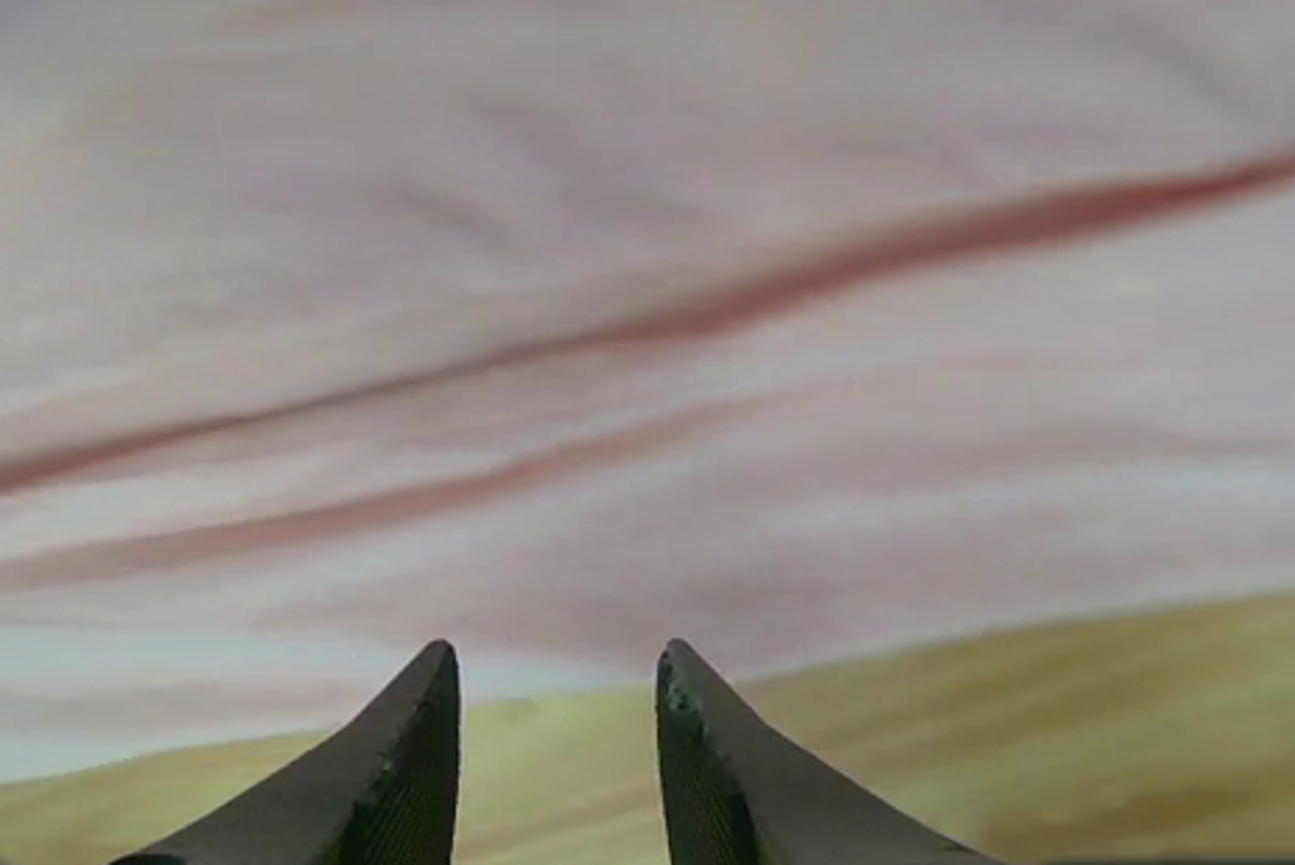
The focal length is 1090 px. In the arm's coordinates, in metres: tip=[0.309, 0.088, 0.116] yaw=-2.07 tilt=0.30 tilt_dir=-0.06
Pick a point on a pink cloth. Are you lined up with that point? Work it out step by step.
Pink cloth: at (247, 275)
Going straight down, the gripper lands at: (624, 358)
Gap right in the picture ≈ -0.081 m
Gap up in the picture ≈ 0.015 m
Picture right, in the arm's axes = (cos(yaw), sin(yaw)) = (cos(-2.07), sin(-2.07)) = (-0.479, -0.878)
Picture up, in the arm's axes = (-sin(yaw), cos(yaw)) = (0.878, -0.479)
Move = gap right * picture right + gap up * picture up = -0.081 * (-0.479, -0.878) + 0.015 * (0.878, -0.479) = (0.052, 0.064) m
Target = tip + move = (0.309, 0.088) + (0.052, 0.064) = (0.361, 0.152) m
Length of the move = sqrt(0.052^2 + 0.064^2) = 0.082 m
Lined up (within 0.02 m)? 0.082 >= 0.02, so no
